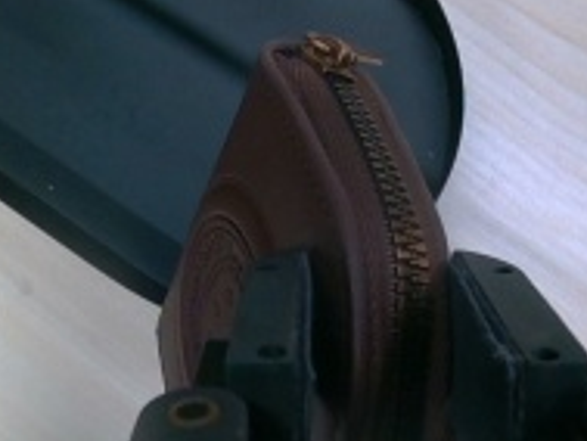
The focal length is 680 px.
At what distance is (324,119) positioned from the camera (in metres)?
0.122

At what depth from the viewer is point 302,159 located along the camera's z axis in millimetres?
119

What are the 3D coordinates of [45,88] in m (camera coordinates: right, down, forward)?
(-0.099, -0.052, 0.276)

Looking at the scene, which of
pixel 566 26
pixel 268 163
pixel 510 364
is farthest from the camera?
pixel 566 26

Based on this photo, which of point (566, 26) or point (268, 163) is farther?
point (566, 26)

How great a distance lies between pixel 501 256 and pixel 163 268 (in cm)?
13.2

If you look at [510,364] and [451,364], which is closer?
[510,364]

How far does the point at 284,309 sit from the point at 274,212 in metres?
0.046

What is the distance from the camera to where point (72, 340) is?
0.902 ft

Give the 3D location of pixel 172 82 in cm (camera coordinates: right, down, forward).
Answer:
(-4.7, -5.3, 26.9)

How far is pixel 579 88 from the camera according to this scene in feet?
0.826

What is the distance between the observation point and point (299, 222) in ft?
0.396

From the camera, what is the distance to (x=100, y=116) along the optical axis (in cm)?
27.3

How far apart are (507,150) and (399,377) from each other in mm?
175

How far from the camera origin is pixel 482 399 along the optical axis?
83 mm

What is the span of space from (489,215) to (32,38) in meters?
0.193

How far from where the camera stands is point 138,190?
0.888ft

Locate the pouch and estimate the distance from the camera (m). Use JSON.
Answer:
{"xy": [284, 228], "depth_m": 0.127}
